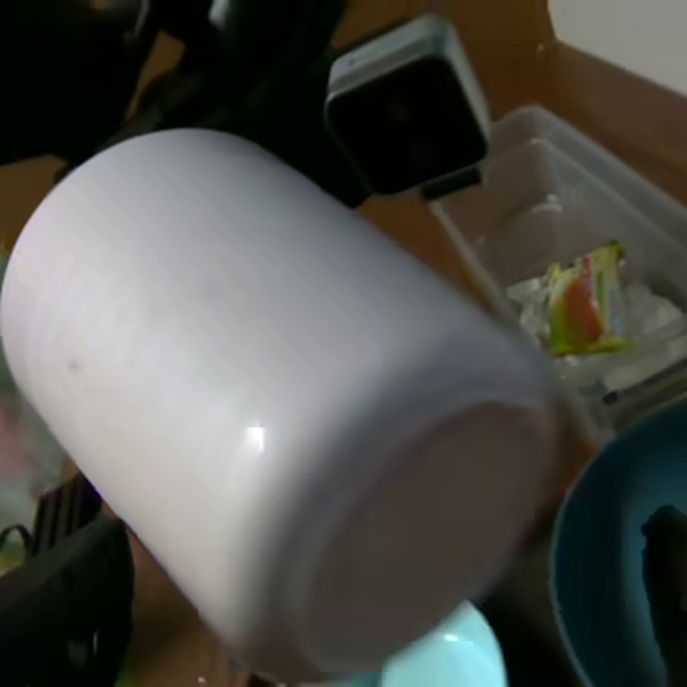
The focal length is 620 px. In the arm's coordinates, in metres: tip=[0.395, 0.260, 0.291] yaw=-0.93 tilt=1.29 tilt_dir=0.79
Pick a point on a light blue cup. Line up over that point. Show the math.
Light blue cup: at (451, 659)
Going straight down, the gripper lands at: (374, 569)
Offset right in the picture ≈ -0.088 m, after correcting for the viewing angle (in raw pixels, the point is right of the landing spot)
Offset up in the picture ≈ 0.094 m, after correcting for the viewing angle (in raw pixels, the point is below the landing spot)
Picture right, in the arm's axes = (cos(yaw), sin(yaw)) = (cos(-0.93), sin(-0.93)) = (0.598, -0.802)
Picture up, in the arm's axes = (-sin(yaw), cos(yaw)) = (0.802, 0.598)
Move = offset right × picture right + offset up × picture up = -0.088 × (0.598, -0.802) + 0.094 × (0.802, 0.598) = (0.023, 0.127) m
New position = tip + move = (0.395, 0.260) + (0.023, 0.127) = (0.418, 0.387) m
Length of the move = √(0.023² + 0.127²) = 0.129 m
Lined up before moving (within 0.02 m)? 0.129 ≥ 0.02, so no
